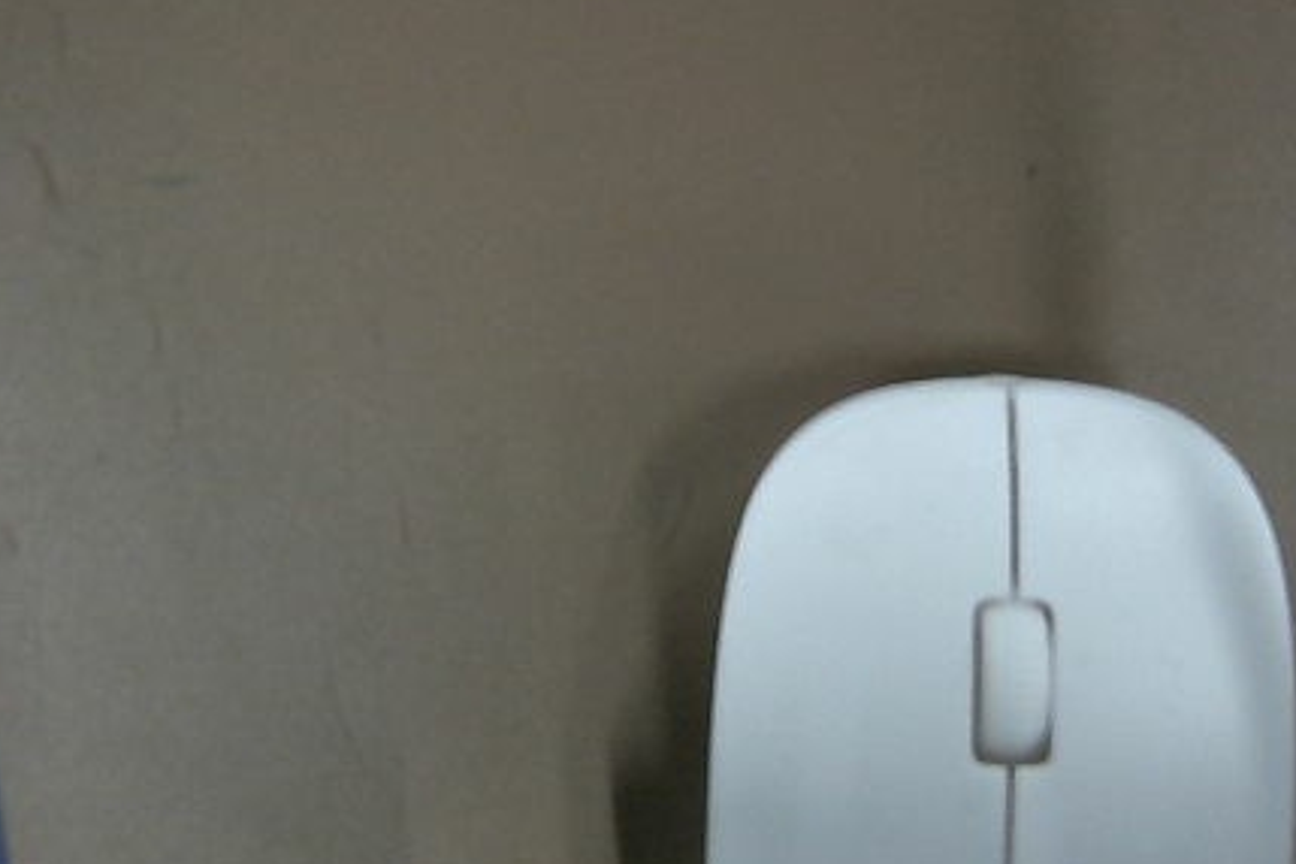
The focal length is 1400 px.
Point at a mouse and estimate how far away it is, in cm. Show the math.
Position in the image: (1007, 726)
Endpoints: (711, 762), (1294, 762)
Apparent size = 1294 - 711 = 583 px
Real size ~ 5.7 cm
Distance from the camera = focal length * real size / apparent size = 1400 * 5.7 / 583 = 13.7 cm
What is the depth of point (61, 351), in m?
0.147
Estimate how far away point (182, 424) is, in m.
0.149
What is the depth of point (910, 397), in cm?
13.5
